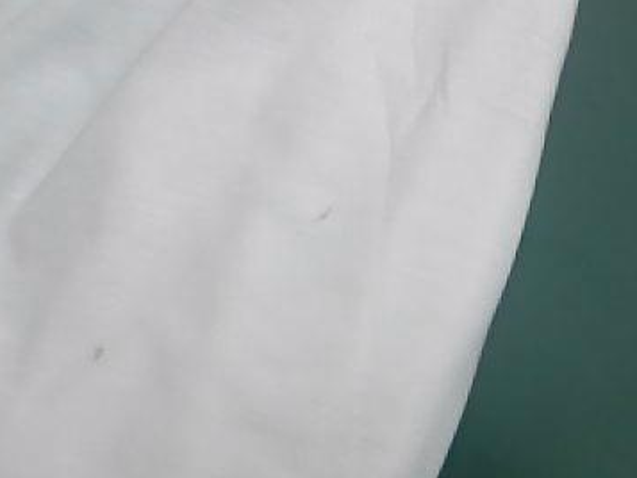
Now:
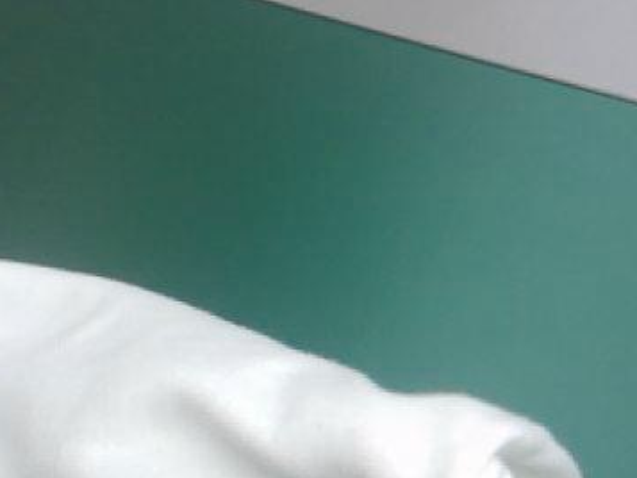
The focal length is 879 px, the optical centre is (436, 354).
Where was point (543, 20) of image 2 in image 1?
out of view
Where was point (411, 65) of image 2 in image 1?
out of view
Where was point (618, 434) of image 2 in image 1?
out of view
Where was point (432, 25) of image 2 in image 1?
out of view
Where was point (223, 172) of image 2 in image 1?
out of view
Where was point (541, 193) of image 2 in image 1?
out of view
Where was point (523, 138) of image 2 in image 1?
out of view
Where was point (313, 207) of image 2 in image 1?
out of view
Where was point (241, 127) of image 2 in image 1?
out of view
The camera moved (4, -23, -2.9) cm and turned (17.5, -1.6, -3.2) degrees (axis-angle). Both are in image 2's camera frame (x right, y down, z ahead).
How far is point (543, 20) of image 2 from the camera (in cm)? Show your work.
Same point in image 1: out of view, so can't triangulate
Estimated depth ≈ 149.1 cm
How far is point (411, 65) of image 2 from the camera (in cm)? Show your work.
Same point in image 1: out of view, so can't triangulate
Estimated depth ≈ 47.9 cm
